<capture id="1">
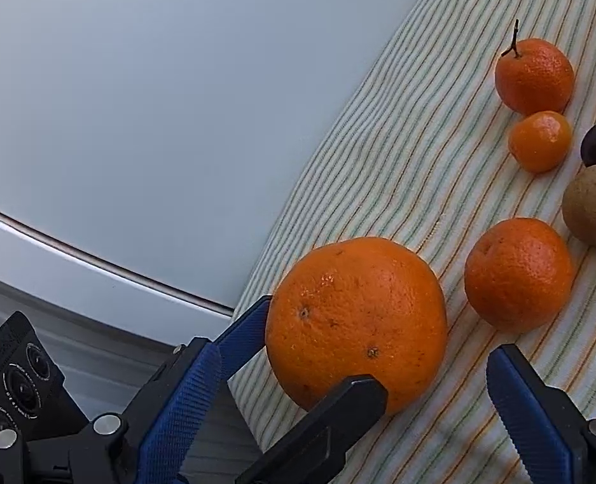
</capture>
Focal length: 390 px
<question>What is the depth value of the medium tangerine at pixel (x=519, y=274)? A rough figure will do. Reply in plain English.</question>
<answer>About 10 centimetres.</answer>
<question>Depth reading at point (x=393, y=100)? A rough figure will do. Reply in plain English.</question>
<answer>Roughly 24 centimetres from the viewpoint.</answer>
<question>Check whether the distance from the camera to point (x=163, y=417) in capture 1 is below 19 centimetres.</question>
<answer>yes</answer>
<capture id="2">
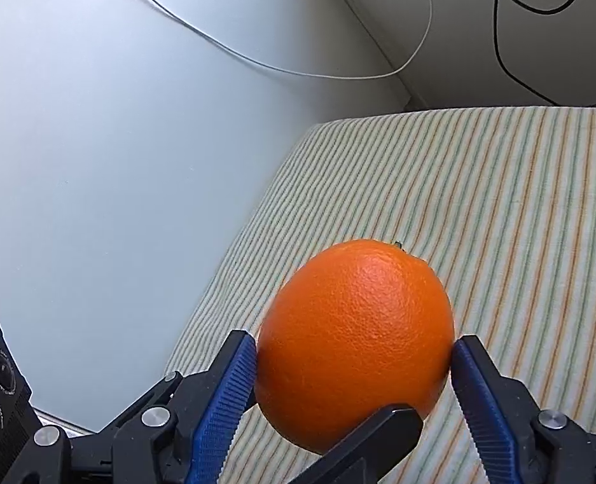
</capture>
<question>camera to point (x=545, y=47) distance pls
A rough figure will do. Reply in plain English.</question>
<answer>That's 35 centimetres.</answer>
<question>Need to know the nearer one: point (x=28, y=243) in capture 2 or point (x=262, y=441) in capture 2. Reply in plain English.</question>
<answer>Point (x=262, y=441) in capture 2 sits closer.</answer>
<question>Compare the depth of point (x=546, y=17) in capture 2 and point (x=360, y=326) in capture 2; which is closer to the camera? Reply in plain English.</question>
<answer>Looks like point (x=360, y=326) in capture 2.</answer>
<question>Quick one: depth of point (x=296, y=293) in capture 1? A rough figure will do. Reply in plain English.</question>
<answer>Point (x=296, y=293) in capture 1 sits about 14 centimetres away.</answer>
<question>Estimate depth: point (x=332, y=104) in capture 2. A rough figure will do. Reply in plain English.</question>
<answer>The camera is 48 centimetres from point (x=332, y=104) in capture 2.</answer>
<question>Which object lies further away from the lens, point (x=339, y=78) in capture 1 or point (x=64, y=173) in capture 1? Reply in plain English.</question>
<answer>Probably point (x=339, y=78) in capture 1.</answer>
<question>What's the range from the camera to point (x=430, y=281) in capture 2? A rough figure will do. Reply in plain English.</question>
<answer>11 centimetres, roughly.</answer>
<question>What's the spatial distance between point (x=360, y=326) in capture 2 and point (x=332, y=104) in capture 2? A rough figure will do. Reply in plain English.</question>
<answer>Somewhere around 43 centimetres.</answer>
